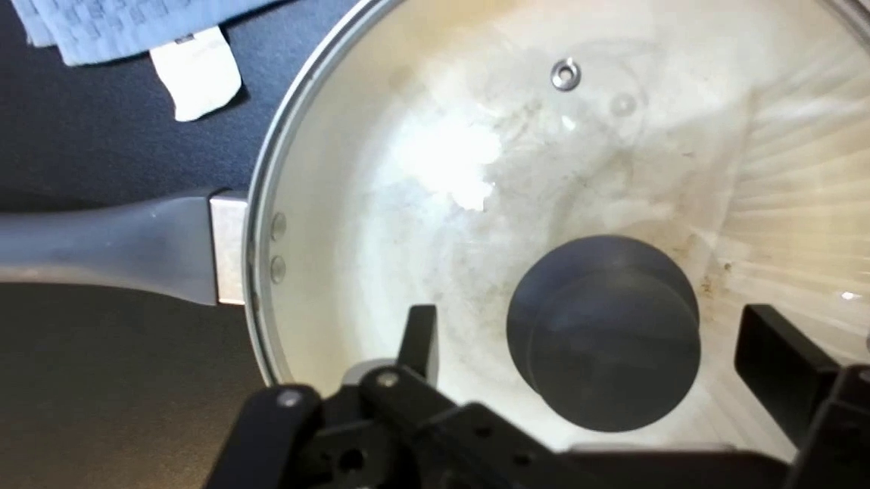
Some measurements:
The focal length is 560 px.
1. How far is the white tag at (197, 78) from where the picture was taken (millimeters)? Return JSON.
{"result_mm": 261}
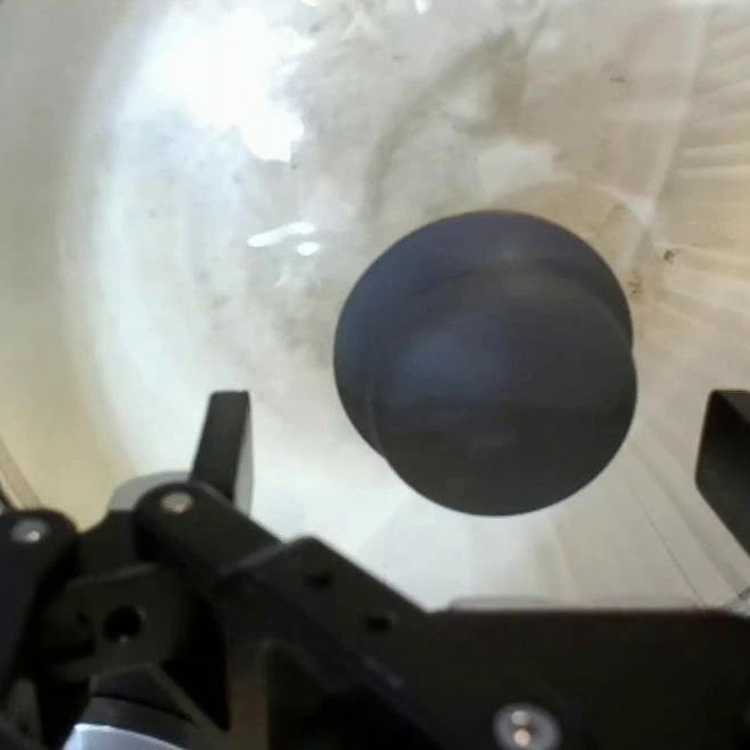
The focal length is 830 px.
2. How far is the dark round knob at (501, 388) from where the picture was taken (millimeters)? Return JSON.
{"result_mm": 161}
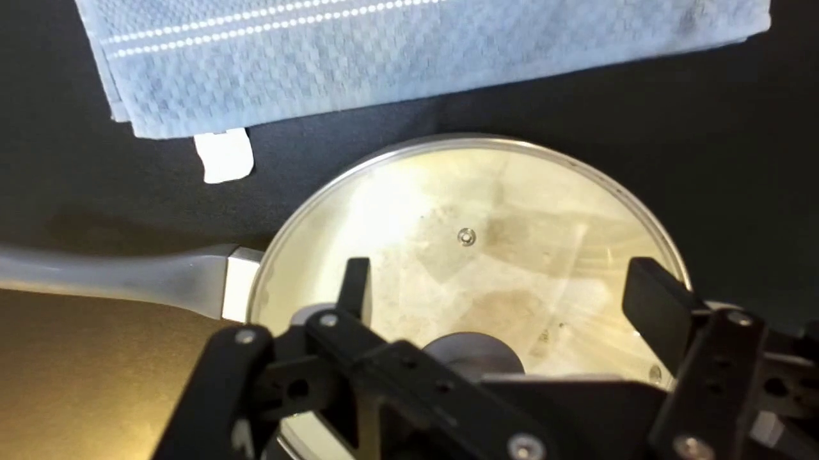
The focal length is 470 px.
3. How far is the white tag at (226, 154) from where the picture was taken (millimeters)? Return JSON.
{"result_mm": 321}
